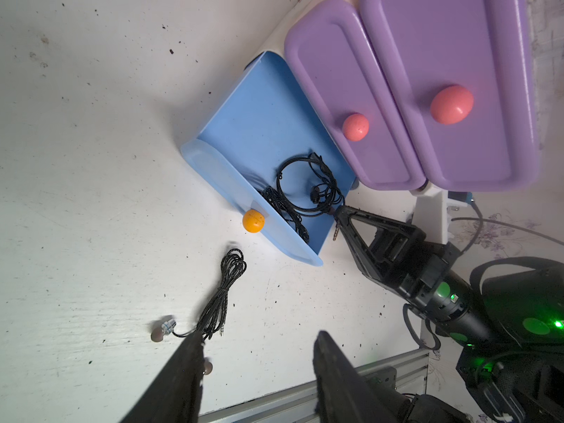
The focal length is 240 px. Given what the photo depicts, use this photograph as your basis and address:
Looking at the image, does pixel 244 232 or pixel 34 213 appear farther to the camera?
pixel 244 232

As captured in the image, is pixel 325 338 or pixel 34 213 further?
pixel 34 213

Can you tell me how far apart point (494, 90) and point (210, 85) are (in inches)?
9.40

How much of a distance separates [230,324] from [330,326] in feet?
0.655

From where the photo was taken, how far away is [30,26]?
15.7 cm

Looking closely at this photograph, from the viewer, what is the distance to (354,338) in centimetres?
46.0

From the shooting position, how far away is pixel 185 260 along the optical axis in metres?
0.241

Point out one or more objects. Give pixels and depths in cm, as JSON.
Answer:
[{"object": "orange knob", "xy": [253, 220], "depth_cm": 23.1}]

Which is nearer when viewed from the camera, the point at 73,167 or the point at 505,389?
the point at 73,167

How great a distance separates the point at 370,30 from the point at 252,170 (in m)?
0.166

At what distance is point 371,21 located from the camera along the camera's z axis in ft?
0.516

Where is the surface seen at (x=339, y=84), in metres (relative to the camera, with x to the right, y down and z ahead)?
(0.047, -0.098, 0.199)

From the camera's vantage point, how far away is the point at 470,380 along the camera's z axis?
10.48 inches

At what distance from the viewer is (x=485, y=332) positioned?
255mm

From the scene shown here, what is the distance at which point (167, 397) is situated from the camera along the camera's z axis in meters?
0.061

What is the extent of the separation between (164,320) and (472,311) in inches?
12.00

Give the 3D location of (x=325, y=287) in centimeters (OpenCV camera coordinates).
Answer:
(6.8, 11.5, 39.7)

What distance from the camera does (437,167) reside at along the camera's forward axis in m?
0.219
